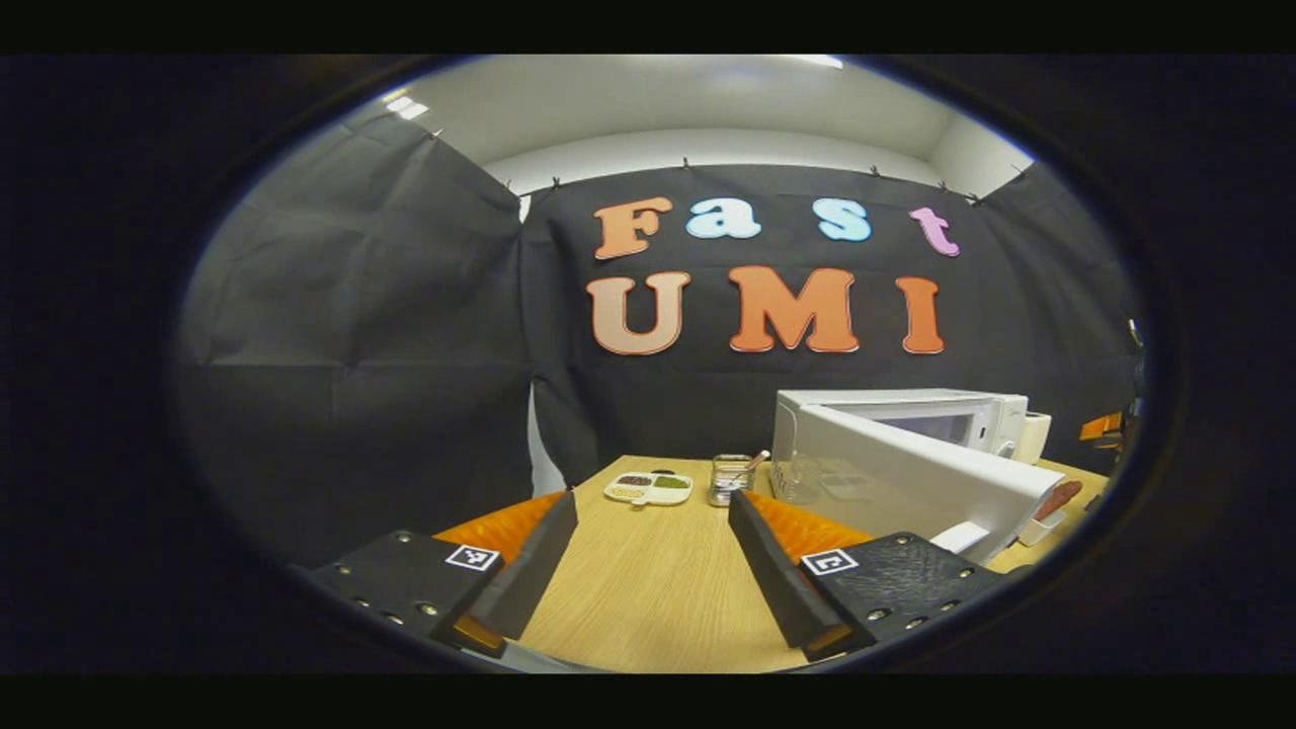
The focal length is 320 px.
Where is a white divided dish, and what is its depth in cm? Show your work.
Pixel: (641, 494)
Edge pixels: (604, 489), (692, 489)
Apparent size = 692 − 604 = 88 px
True size ≈ 18.9 cm
Distance from the camera = focal length × true size / apparent size = 320 × 18.9 / 88 = 68.7 cm
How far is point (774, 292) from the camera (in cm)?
87.1
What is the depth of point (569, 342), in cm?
108.7
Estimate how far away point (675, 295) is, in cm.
95.1
